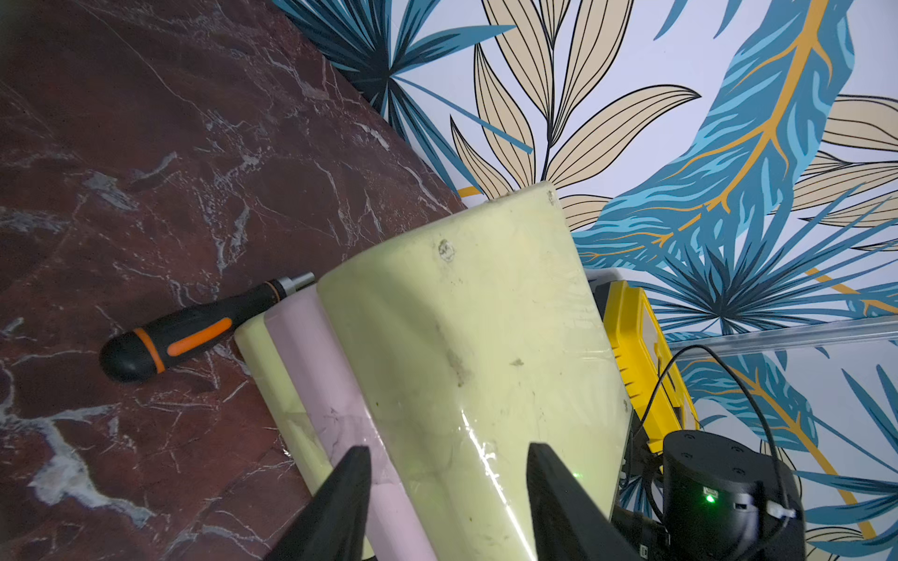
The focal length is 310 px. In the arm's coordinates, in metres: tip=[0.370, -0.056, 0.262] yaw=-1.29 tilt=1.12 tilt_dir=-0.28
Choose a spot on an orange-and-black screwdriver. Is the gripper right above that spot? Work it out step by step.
Orange-and-black screwdriver: at (148, 349)
Going straight down, the gripper lands at: (220, 437)
Offset right in the image ~ -0.061 m
Offset up in the image ~ 0.051 m
Image right, in the arm's axes = (cos(yaw), sin(yaw)) = (cos(-1.29), sin(-1.29)) = (0.277, -0.961)
Image up, in the arm's axes = (-sin(yaw), cos(yaw)) = (0.961, 0.277)
Move = offset right * image right + offset up * image up = -0.061 * (0.277, -0.961) + 0.051 * (0.961, 0.277) = (0.032, 0.073) m
Target = tip + move = (0.370, -0.056) + (0.032, 0.073) = (0.402, 0.017) m
Length of the move = sqrt(0.032**2 + 0.073**2) = 0.080 m
Lined up (within 0.02 m)? 0.080 >= 0.02, so no
